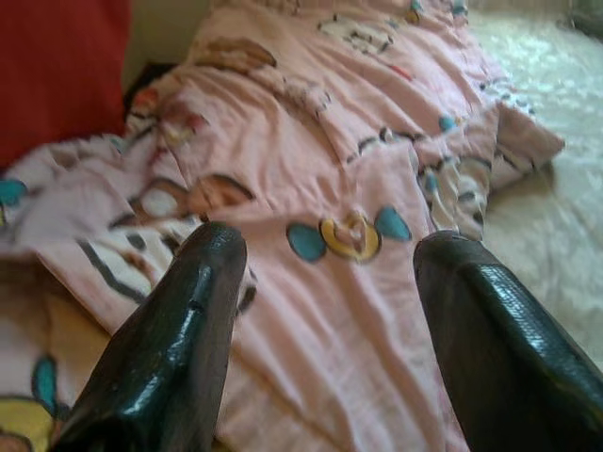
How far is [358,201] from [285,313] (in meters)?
0.168

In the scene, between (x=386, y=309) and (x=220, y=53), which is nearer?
(x=386, y=309)

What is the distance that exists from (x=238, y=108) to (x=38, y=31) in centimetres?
30.1

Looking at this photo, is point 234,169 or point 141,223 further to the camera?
point 234,169

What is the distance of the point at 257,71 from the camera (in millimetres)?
713

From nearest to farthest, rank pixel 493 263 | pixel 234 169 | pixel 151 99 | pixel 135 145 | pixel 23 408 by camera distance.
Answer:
pixel 493 263 < pixel 23 408 < pixel 234 169 < pixel 135 145 < pixel 151 99

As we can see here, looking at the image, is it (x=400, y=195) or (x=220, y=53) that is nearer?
(x=400, y=195)

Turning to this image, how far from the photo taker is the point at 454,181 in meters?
0.497

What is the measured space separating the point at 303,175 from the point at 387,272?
0.610 ft

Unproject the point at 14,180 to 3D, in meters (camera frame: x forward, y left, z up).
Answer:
(0.412, 0.315, 0.051)

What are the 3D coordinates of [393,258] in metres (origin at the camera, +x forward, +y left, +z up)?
(0.411, -0.099, -0.035)

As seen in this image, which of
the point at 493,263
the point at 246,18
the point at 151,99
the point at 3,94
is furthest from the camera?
the point at 246,18

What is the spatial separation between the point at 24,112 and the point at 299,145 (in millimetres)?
336

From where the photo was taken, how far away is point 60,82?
1.442 ft

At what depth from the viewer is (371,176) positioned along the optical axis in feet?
1.531

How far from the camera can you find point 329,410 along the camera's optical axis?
306 millimetres

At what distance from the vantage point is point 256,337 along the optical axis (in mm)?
318

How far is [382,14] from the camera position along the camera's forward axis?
100.6cm

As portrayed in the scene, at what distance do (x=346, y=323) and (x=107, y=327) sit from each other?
0.679 ft

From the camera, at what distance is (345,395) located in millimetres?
322

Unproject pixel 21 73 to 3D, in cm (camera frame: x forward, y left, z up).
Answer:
(37.5, 28.0, 15.2)

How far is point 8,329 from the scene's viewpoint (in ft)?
0.830

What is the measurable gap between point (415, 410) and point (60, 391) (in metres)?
0.273
